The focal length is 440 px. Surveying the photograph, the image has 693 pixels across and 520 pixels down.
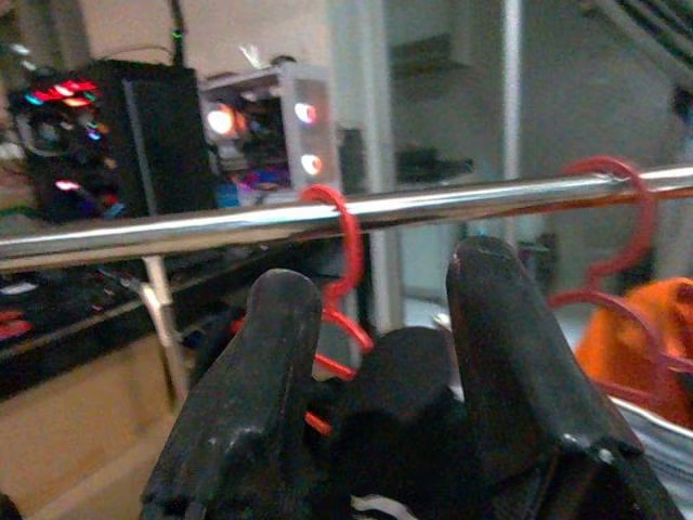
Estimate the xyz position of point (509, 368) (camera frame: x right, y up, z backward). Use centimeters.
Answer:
(2.4, -1.6, -6.4)

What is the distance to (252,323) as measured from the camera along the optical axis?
7.7 cm

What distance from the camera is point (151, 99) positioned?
88.0 cm

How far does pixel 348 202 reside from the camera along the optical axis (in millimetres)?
233

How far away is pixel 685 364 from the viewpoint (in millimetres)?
294

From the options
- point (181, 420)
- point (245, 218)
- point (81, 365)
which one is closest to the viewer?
point (181, 420)

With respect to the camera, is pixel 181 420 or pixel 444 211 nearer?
pixel 181 420

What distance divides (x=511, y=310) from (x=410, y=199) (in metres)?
0.169

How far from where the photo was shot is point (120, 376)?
33.96 inches

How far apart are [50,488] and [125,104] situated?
0.752m

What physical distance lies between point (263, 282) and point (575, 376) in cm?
6.0

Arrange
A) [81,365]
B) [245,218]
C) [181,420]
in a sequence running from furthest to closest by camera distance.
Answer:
1. [81,365]
2. [245,218]
3. [181,420]

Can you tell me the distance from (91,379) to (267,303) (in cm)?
92.4

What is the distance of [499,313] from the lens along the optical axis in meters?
0.073

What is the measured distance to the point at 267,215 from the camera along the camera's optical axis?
0.743 feet

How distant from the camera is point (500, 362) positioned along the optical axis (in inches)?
2.61

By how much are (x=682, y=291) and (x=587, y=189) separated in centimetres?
14.1

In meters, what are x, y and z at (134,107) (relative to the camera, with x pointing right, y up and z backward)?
(-0.423, 0.304, -0.861)

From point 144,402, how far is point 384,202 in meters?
0.842

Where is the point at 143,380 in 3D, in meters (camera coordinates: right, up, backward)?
(-0.414, -0.242, -0.881)

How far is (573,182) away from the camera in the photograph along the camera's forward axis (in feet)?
0.808

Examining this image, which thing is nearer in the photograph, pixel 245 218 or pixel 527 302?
pixel 527 302
